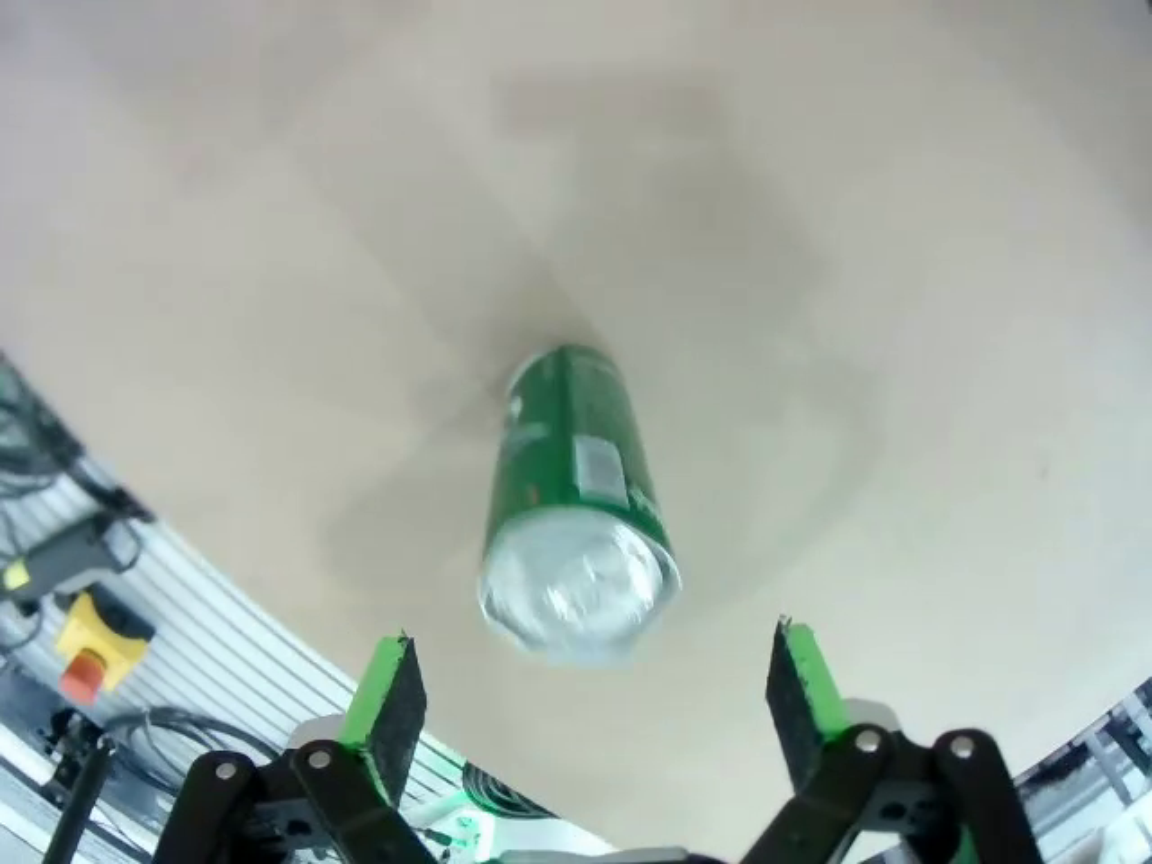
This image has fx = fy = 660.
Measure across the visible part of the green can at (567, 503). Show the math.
Actual size ≈ 4.6 cm
Opposite edges: (492, 495), (660, 513)
Apparent size = √((660 − 492)² + (513 − 495)²) = 169 px
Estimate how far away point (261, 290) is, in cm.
24.9
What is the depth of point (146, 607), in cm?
50.6
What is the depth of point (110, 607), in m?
0.489
